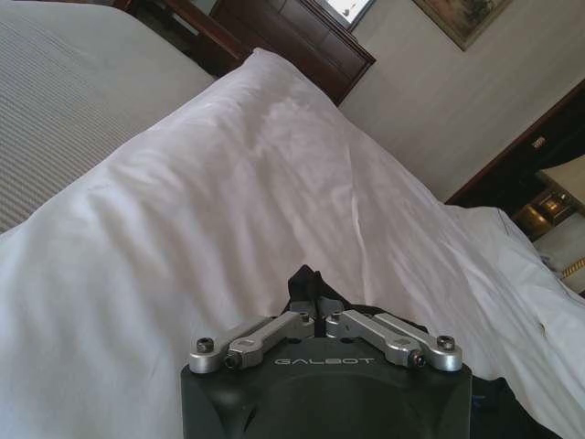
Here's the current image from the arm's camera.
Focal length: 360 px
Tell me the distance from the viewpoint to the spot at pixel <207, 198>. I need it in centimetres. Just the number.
38
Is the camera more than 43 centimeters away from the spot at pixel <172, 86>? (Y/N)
Y
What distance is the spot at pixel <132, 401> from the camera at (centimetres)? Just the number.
18
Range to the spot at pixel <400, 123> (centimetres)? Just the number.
335
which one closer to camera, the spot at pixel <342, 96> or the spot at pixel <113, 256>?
spot at pixel <113, 256>
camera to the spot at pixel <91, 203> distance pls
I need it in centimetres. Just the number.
30
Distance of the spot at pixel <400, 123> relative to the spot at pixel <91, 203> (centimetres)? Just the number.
339
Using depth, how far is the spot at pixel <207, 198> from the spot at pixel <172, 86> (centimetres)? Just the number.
75
